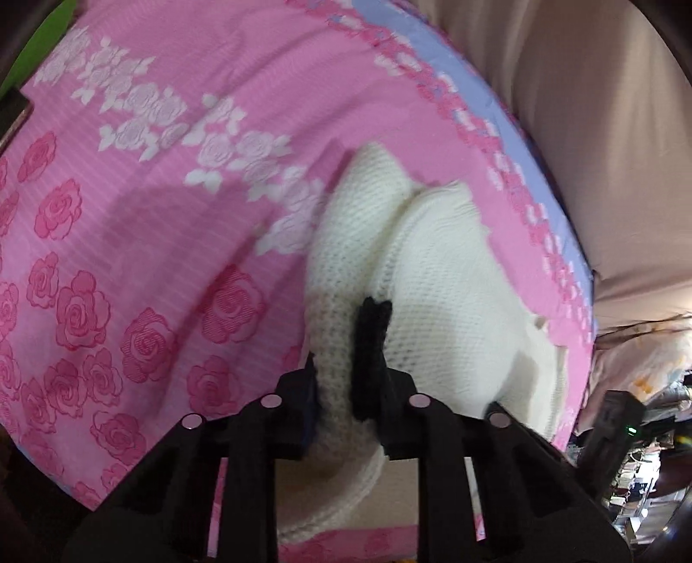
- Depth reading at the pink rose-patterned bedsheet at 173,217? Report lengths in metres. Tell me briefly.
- Roughly 0.114 m from the viewpoint.
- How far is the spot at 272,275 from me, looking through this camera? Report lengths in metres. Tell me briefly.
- I'd estimate 0.139 m.
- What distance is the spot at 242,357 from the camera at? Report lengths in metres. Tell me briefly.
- The depth is 0.126 m.
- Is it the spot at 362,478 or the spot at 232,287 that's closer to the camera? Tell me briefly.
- Pretty sure it's the spot at 362,478.
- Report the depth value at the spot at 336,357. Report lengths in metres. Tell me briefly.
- I'd estimate 0.105 m.
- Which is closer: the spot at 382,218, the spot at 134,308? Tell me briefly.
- The spot at 134,308 is in front.
